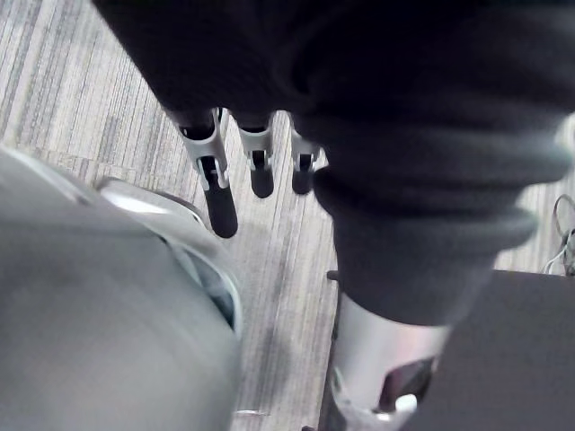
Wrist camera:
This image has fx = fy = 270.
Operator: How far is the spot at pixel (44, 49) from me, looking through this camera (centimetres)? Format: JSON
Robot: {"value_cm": 44.2}
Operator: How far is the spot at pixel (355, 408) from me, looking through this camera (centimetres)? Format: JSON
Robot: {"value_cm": 10.3}
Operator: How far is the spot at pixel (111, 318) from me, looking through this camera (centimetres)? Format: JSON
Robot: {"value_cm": 13.2}
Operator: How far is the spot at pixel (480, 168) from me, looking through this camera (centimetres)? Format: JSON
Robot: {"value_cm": 5.0}
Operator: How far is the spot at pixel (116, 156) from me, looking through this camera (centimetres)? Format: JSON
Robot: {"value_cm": 48.6}
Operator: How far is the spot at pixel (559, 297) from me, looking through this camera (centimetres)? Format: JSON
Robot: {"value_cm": 26.7}
